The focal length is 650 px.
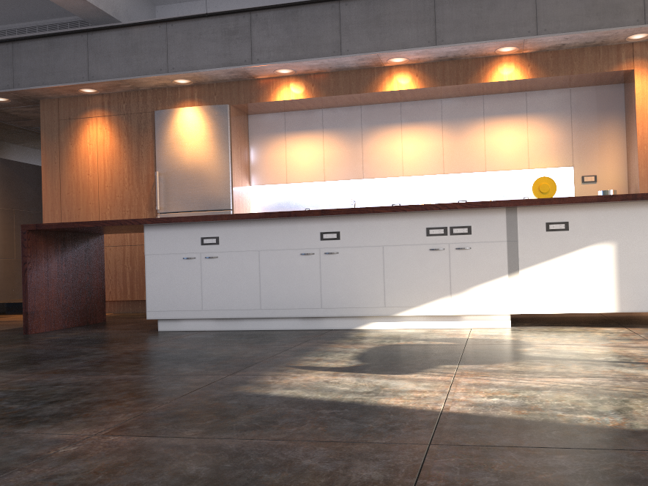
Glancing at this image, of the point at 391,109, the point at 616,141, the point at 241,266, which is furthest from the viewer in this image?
the point at 391,109

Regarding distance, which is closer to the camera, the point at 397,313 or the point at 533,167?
the point at 397,313

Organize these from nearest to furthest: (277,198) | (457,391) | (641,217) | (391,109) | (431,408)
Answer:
(431,408)
(457,391)
(641,217)
(391,109)
(277,198)

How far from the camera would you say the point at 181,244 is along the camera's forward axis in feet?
18.2

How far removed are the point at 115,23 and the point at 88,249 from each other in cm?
275

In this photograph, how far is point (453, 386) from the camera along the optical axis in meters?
2.72

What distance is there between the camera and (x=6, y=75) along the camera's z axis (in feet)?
26.1

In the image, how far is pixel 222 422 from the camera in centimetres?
226

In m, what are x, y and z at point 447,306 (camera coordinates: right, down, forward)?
(0.95, 0.49, 4.95)

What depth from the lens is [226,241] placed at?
5.43 m

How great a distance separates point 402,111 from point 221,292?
11.6 ft

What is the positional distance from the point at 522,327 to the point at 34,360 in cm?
337

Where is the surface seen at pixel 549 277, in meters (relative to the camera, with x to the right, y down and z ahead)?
(1.68, 0.25, 4.76)

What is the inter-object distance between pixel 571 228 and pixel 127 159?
548cm

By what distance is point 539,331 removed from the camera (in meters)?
4.53

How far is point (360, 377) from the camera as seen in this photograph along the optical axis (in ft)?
9.92

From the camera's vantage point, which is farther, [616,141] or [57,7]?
[57,7]

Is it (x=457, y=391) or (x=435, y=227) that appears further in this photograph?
(x=435, y=227)

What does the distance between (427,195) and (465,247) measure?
3037 mm

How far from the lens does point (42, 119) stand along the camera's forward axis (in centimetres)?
839

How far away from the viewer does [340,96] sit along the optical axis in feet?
24.4

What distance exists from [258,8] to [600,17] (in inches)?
138

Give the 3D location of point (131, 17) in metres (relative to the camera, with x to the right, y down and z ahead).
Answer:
(-2.34, -2.74, 8.05)
